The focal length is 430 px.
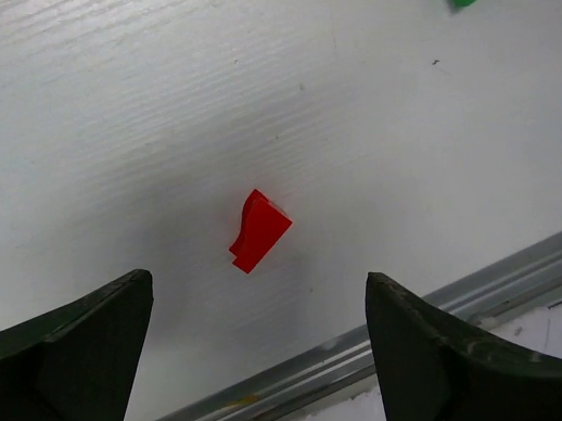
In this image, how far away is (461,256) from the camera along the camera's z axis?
0.237m

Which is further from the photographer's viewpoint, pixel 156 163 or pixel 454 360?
pixel 156 163

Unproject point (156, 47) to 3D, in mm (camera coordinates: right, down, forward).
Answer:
(-49, -64, 169)

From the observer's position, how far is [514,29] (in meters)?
0.199

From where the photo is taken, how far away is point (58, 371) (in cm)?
8.4

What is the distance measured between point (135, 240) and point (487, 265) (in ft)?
0.633

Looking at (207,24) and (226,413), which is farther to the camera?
(226,413)

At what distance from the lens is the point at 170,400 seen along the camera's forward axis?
0.749 ft

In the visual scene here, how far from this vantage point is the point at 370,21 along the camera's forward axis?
0.184 m

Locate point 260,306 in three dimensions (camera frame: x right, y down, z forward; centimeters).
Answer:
(-1.1, 5.0, 22.0)

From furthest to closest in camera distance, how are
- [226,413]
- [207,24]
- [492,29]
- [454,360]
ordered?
[226,413] → [492,29] → [207,24] → [454,360]

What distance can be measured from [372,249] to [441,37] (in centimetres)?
10.4

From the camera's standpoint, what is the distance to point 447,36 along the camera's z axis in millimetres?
194

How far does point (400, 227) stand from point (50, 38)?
0.177 meters

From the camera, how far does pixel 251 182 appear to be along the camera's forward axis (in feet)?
0.644

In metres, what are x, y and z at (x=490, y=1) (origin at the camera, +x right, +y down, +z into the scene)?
(0.092, -0.092, 0.193)

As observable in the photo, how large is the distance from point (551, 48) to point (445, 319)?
17.4 cm

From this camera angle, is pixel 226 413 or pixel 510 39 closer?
pixel 510 39

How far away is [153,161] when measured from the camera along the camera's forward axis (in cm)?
18.3

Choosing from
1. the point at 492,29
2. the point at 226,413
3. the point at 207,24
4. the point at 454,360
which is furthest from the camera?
the point at 226,413

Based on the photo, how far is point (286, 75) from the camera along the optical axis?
7.23 inches

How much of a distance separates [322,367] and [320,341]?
0.020m

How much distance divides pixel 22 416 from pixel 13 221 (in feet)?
0.429
